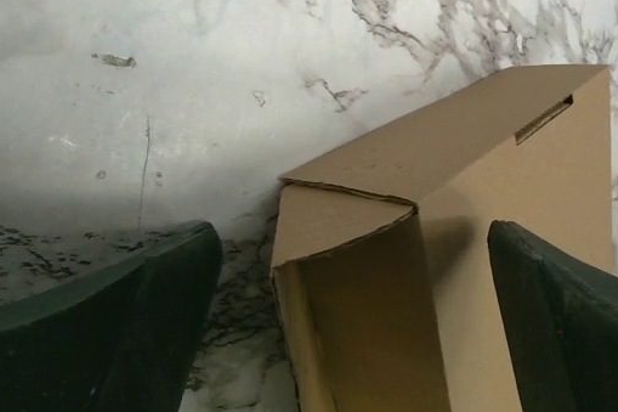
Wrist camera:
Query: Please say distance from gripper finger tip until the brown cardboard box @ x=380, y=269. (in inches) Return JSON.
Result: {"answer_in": 0.7}
